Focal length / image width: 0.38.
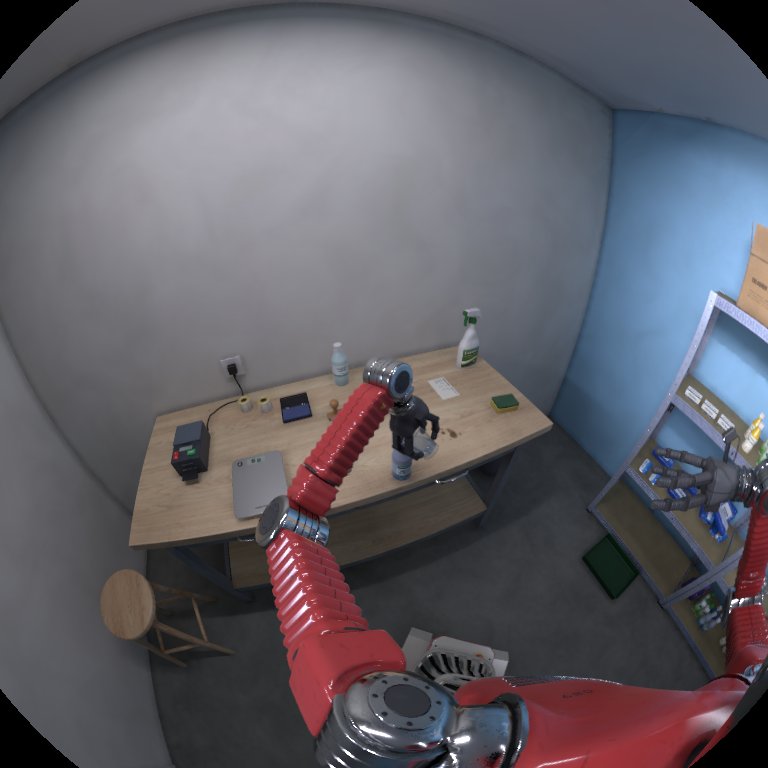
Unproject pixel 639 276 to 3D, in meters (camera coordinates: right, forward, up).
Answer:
(1.505, 1.198, 0.633)

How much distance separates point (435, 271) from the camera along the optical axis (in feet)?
3.76

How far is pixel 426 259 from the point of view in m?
1.10

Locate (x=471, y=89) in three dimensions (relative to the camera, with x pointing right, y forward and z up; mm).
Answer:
(340, 701, 1143)

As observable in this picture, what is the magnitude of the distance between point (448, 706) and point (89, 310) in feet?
4.45

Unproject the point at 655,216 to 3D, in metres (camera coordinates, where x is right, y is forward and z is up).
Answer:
(1.506, 0.948, 0.929)

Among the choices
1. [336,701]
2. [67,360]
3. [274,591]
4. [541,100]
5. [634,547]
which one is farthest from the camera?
[634,547]

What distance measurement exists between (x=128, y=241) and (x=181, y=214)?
0.21 meters

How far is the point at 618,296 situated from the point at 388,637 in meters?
2.04

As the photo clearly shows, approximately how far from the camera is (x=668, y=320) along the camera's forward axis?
108.8cm

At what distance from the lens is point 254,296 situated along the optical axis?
94.3cm

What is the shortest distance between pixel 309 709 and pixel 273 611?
1.42 meters

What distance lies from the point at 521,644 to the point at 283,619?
57.03 inches

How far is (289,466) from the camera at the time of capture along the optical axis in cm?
85.2

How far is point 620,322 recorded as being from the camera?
142.4cm

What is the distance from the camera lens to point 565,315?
1.61m

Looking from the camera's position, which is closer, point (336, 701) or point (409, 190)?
point (336, 701)

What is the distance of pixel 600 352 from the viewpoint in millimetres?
1635

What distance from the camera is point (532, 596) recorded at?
44.66 inches

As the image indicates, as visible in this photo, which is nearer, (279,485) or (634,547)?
(279,485)

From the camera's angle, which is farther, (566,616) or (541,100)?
(566,616)

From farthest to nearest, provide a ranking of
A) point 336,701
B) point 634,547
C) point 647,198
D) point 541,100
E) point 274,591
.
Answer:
point 634,547 > point 647,198 > point 541,100 > point 274,591 > point 336,701

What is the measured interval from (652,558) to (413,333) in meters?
2.02
